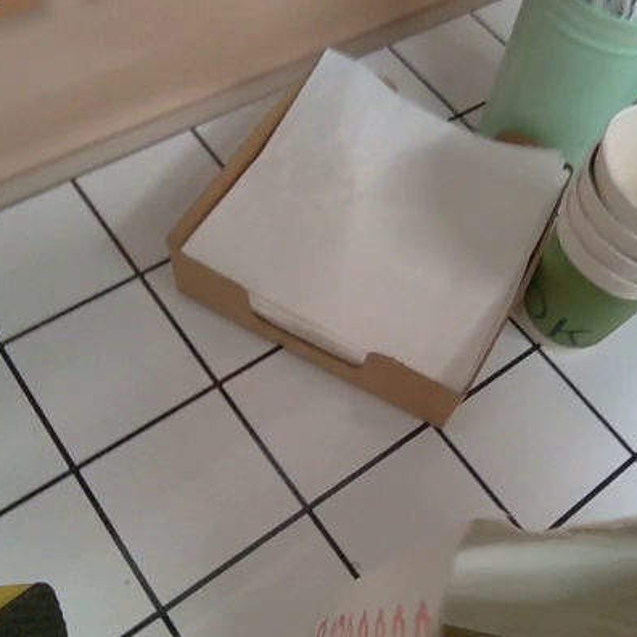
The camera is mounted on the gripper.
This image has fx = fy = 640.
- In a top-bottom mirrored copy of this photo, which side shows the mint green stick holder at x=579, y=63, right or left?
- Right.
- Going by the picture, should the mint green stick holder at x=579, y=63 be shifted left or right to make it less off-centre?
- Left.
